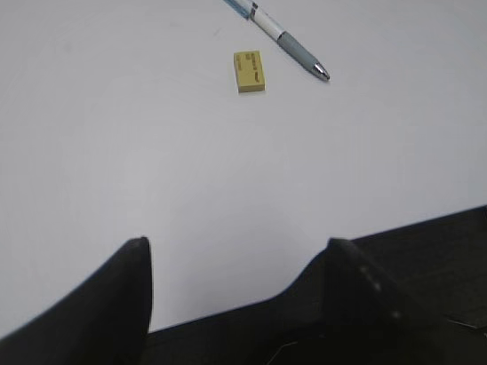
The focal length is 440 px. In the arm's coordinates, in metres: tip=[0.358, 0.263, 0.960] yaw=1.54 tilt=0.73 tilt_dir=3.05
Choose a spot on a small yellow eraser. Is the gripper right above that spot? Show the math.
Small yellow eraser: at (249, 73)
Where the gripper would land: (215, 297)
Offset right in the picture ≈ 0.024 m
Offset up in the picture ≈ 0.173 m
Picture right, in the arm's axes = (cos(yaw), sin(yaw)) = (cos(1.54), sin(1.54)) = (0.031, 1.000)
Picture up, in the arm's axes = (-sin(yaw), cos(yaw)) = (-1.000, 0.031)
Move = offset right * picture right + offset up * picture up = 0.024 * (0.031, 1.000) + 0.173 * (-1.000, 0.031) = (-0.172, 0.029) m
New position = tip + move = (0.358, 0.263) + (-0.172, 0.029) = (0.186, 0.292) m
Distance to move = sqrt((-0.172)^2 + 0.029^2) = 0.174 m
Lined up (within 0.02 m)? 0.174 >= 0.02, so no
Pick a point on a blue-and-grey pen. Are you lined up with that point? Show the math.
Blue-and-grey pen: at (266, 23)
Where the gripper would land: (215, 297)
Offset right in the picture ≈ 0.039 m
Offset up in the picture ≈ 0.224 m
Picture right, in the arm's axes = (cos(yaw), sin(yaw)) = (cos(1.54), sin(1.54)) = (0.031, 1.000)
Picture up, in the arm's axes = (-sin(yaw), cos(yaw)) = (-1.000, 0.031)
Move = offset right * picture right + offset up * picture up = 0.039 * (0.031, 1.000) + 0.224 * (-1.000, 0.031) = (-0.223, 0.046) m
New position = tip + move = (0.358, 0.263) + (-0.223, 0.046) = (0.135, 0.309) m
Distance to move = sqrt((-0.223)^2 + 0.046^2) = 0.228 m
Lined up (within 0.02 m)? 0.228 >= 0.02, so no
